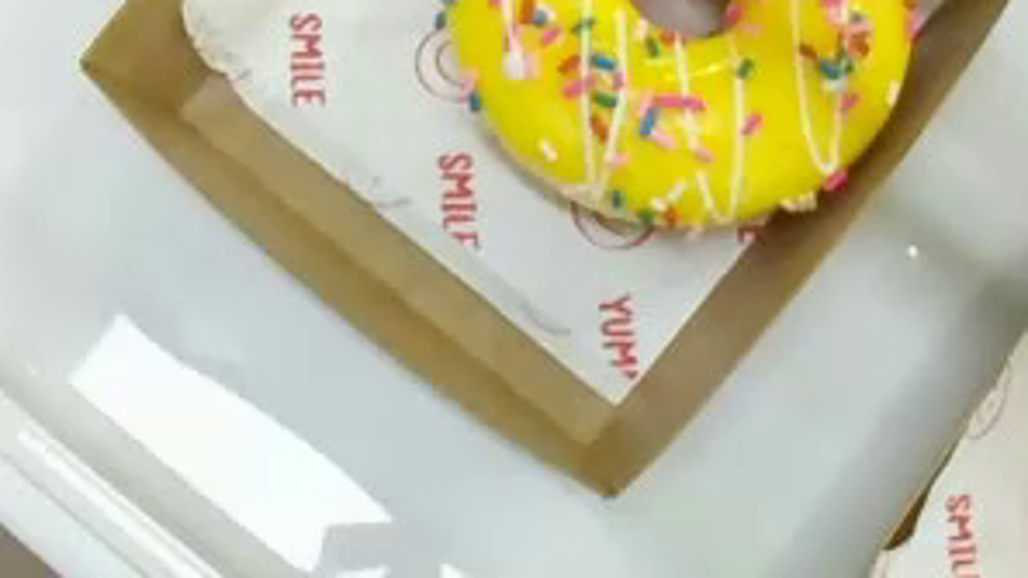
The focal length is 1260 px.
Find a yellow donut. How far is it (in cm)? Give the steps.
Location: (662, 129)
Opposite edges: (444, 3), (908, 16)
Apparent size = sqrt((908 - 444)**2 + (16 - 3)**2) = 464 px
Real size ~ 9.1 cm
Distance = focal length * real size / apparent size = 1260 * 9.1 / 464 = 24.7 cm
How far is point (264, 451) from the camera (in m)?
0.243
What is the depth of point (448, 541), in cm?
24.4
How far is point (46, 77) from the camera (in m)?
0.249
